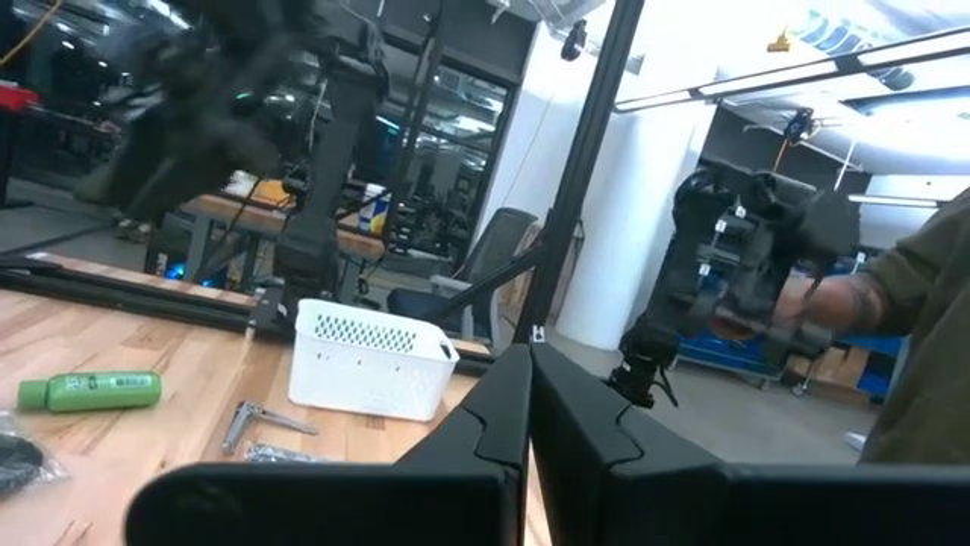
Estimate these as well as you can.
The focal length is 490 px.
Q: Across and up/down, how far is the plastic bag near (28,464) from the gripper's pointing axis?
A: 34.2 centimetres to the left, then 19.1 centimetres down
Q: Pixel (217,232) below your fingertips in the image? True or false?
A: False
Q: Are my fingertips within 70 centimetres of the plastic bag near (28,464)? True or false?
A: True
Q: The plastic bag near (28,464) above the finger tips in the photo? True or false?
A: False
